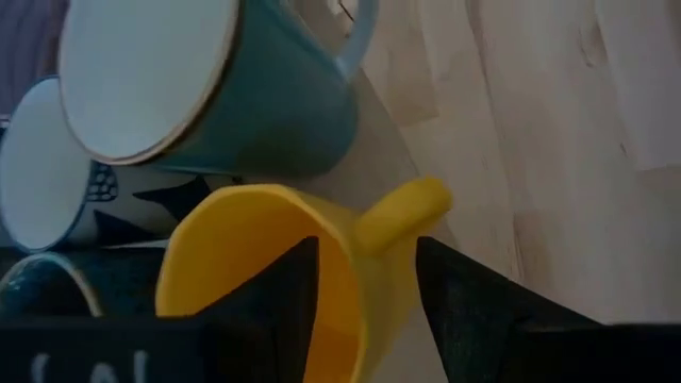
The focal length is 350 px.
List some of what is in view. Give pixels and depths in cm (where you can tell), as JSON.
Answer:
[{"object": "orange mug", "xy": [267, 245]}, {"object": "handle", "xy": [404, 207], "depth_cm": 12.4}, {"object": "blue mug", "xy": [203, 97], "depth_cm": 10.8}]

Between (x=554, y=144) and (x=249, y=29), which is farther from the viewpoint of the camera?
(x=554, y=144)

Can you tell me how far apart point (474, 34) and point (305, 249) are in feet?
1.044

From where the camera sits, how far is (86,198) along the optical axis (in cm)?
14.8

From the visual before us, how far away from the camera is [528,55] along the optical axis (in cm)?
30.5

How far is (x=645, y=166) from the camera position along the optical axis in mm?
264

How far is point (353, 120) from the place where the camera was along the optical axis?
20.3cm

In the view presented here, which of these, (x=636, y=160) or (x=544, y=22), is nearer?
(x=636, y=160)

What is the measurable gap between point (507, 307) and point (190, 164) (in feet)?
0.405

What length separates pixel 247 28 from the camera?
108 mm

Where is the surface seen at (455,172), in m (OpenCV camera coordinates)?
(0.107, -0.021, 0.324)

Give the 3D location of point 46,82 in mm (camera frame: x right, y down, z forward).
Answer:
(-146, -55, 168)

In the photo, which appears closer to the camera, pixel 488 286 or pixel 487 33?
pixel 488 286

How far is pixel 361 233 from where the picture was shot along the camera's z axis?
0.126 m

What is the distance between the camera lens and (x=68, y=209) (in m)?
0.150

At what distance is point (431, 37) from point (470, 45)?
0.040 meters

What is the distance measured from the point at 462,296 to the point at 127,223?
0.537 feet

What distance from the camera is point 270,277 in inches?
3.00
